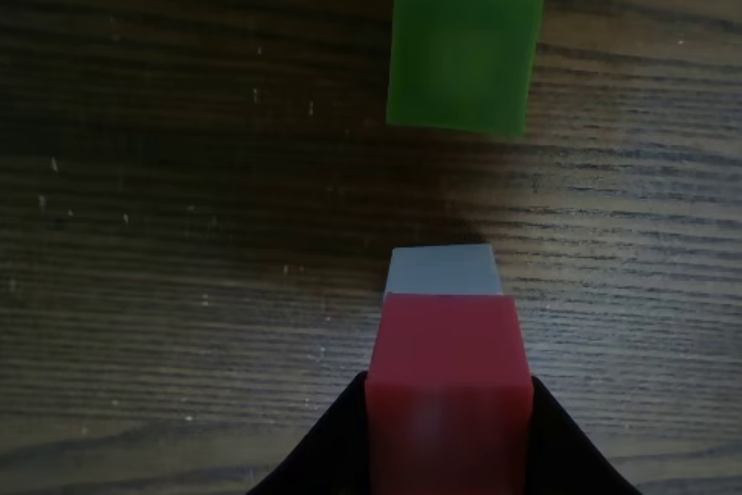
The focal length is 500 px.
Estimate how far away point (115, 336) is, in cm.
13.7
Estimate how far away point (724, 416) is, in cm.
15.0
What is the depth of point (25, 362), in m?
0.139
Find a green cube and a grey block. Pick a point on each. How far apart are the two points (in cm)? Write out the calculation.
Green cube: at (463, 51), depth: about 8.8 cm
Grey block: at (443, 269), depth: about 11.7 cm
Difference across the image: about 4.2 cm
Depth difference = 11.7 - 8.8 = 2.9 cm
Distance = sqrt(difference across the image^2 + depth difference^2) = sqrt(4.2^2 + 2.9^2) = 5.1 cm
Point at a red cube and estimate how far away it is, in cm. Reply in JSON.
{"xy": [448, 347], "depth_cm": 8.5}
